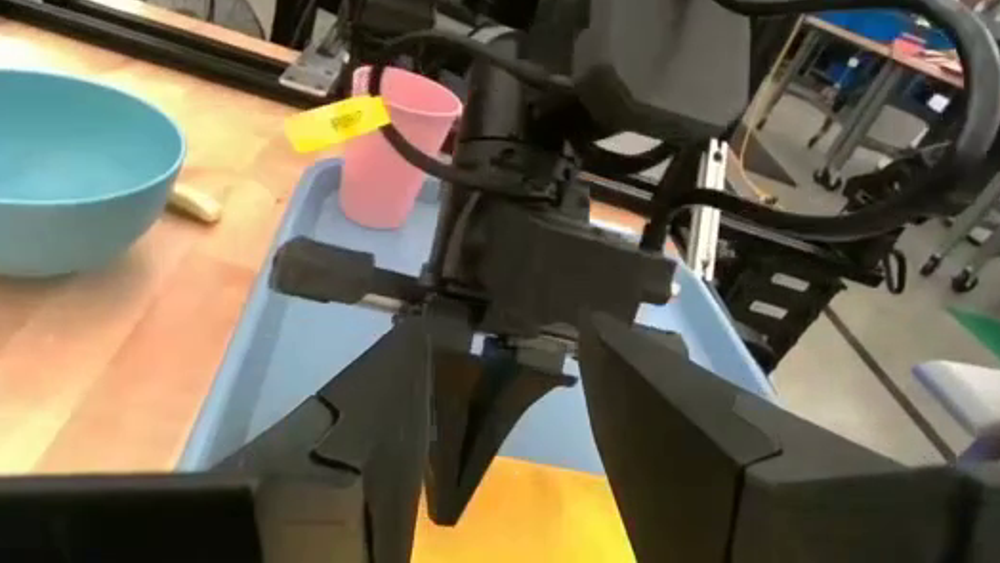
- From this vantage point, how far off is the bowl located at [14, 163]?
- 0.375 m
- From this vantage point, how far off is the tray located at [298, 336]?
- 0.364 m
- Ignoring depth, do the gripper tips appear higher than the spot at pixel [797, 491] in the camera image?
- yes
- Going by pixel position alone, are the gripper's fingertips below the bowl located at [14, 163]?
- yes
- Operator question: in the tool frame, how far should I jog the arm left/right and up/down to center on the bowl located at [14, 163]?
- left: 0.273 m / down: 0.037 m
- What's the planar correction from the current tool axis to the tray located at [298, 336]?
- left: 0.095 m / down: 0.130 m
